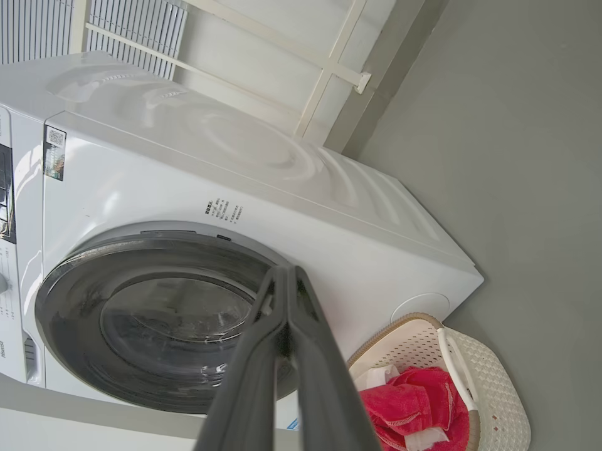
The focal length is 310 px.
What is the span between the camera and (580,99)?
0.52 meters

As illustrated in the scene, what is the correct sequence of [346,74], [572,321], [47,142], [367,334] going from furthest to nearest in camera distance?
[346,74] > [367,334] > [572,321] > [47,142]

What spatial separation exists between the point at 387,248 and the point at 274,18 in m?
1.05

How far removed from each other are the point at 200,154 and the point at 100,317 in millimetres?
315

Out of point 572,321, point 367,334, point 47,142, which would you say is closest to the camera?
point 47,142

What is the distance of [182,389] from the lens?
591mm

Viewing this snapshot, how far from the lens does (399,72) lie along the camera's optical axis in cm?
109.7

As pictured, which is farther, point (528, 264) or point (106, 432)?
point (106, 432)

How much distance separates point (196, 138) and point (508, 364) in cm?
58.8

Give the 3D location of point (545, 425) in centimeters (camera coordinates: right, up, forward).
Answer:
(31.8, -25.9, 39.2)

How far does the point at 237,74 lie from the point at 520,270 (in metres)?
1.13

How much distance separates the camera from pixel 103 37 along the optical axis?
1.07 meters

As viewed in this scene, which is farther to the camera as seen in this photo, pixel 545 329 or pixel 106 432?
pixel 106 432

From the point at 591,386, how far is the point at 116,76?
86.6cm

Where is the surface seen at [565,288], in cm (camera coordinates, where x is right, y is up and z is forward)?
(36.5, -8.7, 43.8)

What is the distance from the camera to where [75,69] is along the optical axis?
50.9cm

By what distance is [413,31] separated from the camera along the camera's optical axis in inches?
40.97

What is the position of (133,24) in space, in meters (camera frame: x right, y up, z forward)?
(-0.586, 0.705, 1.077)

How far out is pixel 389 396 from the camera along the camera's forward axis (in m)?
0.46

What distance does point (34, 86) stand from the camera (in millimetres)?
389

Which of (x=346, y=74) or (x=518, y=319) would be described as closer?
(x=518, y=319)

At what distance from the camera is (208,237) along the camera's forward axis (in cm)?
40.0

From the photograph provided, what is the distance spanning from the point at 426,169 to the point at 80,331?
2.736 feet
